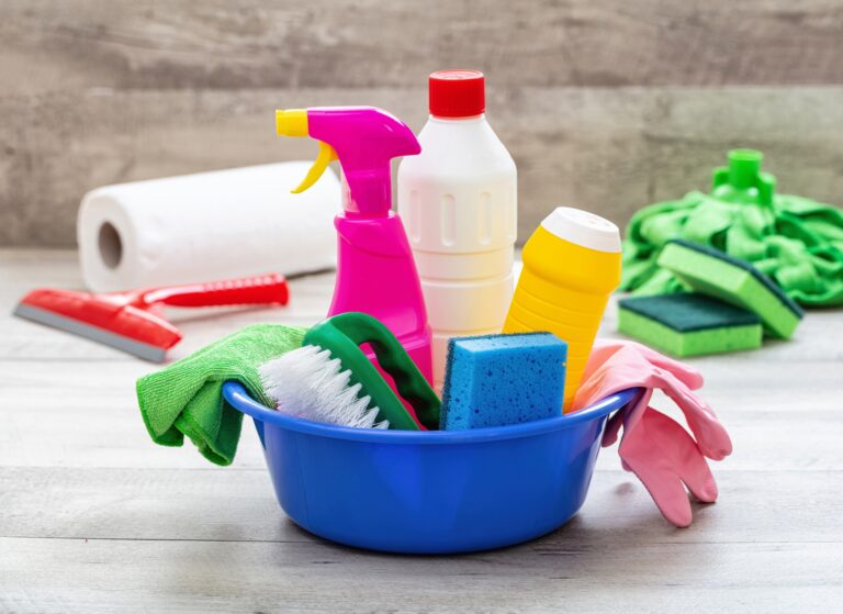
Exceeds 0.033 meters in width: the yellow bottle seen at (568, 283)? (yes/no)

Yes.

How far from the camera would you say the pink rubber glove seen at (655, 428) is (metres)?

1.3 meters, roughly.

